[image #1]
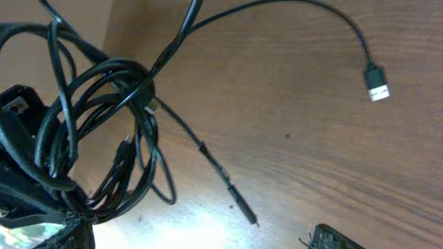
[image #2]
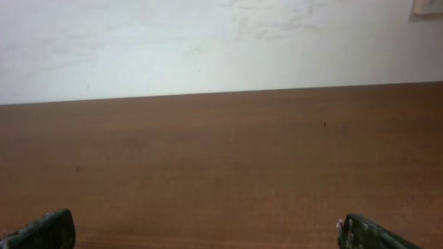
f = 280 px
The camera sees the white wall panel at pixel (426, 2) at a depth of 529 mm.
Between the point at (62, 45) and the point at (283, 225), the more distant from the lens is the point at (62, 45).
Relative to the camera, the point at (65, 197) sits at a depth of 359 mm.
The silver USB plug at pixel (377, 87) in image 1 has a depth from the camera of 301 mm.
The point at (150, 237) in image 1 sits 538 mm from the camera.
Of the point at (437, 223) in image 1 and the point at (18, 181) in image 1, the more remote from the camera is the point at (437, 223) in image 1.
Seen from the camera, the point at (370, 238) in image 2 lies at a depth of 80 mm.
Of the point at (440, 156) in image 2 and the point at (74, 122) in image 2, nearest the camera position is the point at (440, 156) in image 2.
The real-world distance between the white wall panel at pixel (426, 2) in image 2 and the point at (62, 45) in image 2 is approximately 736 mm.
